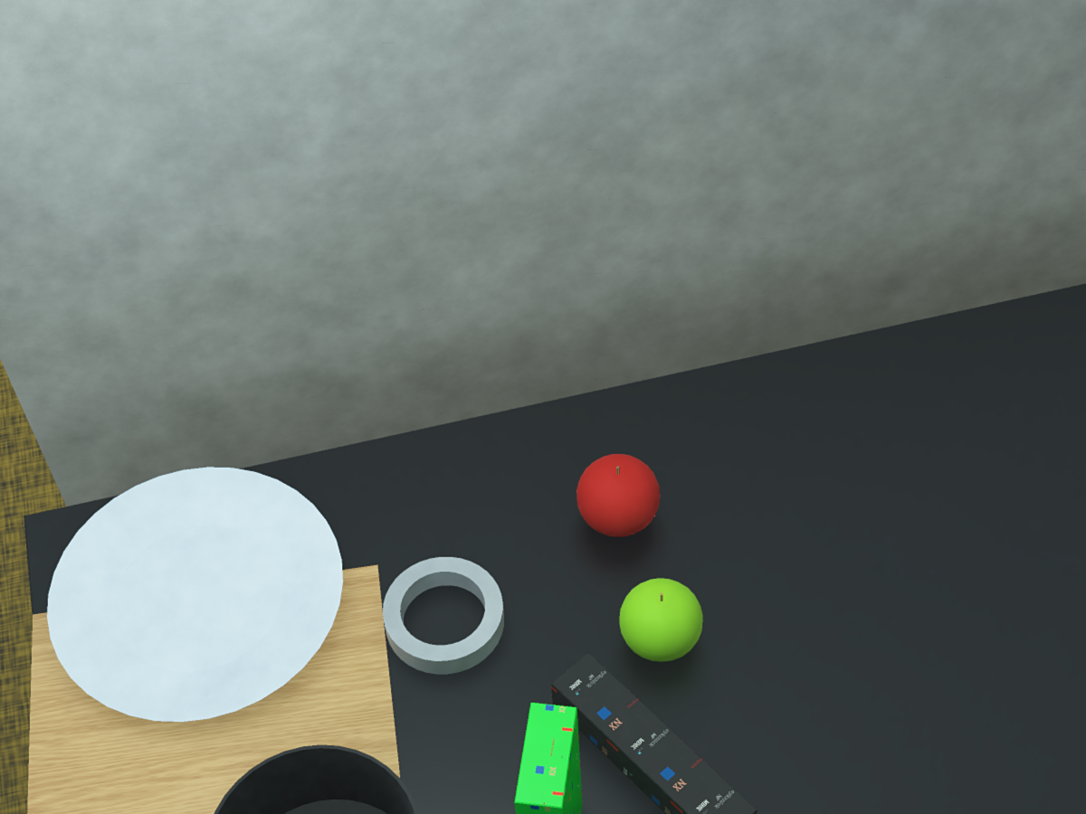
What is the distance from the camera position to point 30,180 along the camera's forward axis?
5.512 feet

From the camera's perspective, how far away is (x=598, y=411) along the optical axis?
178.2cm

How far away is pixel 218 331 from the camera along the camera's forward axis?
6.244 ft

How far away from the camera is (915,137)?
6.319 ft

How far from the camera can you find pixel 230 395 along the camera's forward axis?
198.9cm

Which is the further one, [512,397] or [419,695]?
[512,397]

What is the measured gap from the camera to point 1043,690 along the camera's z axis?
1583mm

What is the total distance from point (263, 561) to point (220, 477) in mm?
99

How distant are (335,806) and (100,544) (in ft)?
1.15

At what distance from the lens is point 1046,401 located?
5.801 ft

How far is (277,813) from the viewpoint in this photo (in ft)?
5.02

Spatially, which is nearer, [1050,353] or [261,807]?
[261,807]

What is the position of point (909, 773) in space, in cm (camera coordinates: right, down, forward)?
(30.8, 30.9, 154.2)

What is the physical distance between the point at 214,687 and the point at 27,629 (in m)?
1.21

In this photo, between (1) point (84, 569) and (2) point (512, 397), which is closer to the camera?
(1) point (84, 569)

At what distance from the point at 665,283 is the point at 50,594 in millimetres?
748

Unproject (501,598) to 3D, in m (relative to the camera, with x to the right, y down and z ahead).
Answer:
(-0.037, 0.171, 1.633)
